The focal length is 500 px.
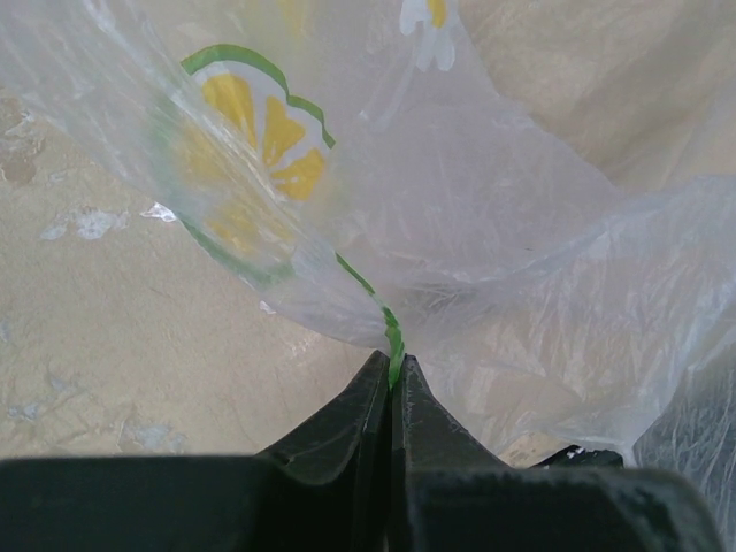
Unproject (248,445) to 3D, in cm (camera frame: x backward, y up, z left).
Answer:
(-28.8, -9.7, 6.7)

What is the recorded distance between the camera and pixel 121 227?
0.803 feet

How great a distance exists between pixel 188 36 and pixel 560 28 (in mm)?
163

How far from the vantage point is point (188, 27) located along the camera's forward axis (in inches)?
8.59

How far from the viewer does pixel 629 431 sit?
297mm

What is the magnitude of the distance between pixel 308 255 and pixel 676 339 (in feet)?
0.73

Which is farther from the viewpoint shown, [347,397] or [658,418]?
[658,418]

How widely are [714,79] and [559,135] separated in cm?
8.3

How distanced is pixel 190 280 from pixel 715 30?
28.1cm

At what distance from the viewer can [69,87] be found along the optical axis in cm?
22.1

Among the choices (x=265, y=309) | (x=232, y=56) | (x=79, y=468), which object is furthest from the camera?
(x=265, y=309)

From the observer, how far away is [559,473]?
31mm

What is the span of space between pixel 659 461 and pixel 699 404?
47 millimetres

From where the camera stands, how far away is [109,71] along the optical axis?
21.7cm

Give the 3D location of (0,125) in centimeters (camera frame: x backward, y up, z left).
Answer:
(-22.9, 6.4, 15.6)

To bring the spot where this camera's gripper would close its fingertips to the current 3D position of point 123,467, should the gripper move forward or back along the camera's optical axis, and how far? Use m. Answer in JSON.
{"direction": "back", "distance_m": 0.114}

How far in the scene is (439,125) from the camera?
9.10 inches

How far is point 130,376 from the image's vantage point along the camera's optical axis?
0.893 ft

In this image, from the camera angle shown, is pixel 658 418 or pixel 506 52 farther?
pixel 658 418

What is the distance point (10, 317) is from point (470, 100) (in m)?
0.25

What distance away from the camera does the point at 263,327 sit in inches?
10.41

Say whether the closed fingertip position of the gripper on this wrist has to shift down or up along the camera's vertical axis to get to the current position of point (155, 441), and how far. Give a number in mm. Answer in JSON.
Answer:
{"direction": "down", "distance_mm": 66}

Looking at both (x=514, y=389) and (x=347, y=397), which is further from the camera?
(x=514, y=389)

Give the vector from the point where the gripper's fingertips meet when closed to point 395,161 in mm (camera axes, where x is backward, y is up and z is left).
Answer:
(-86, 80, -5)

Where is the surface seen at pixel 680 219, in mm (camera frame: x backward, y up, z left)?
(-253, 31, -171)

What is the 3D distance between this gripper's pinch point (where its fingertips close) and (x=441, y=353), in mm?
122

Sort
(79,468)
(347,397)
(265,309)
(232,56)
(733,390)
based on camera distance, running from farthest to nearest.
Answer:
(733,390) → (265,309) → (232,56) → (347,397) → (79,468)
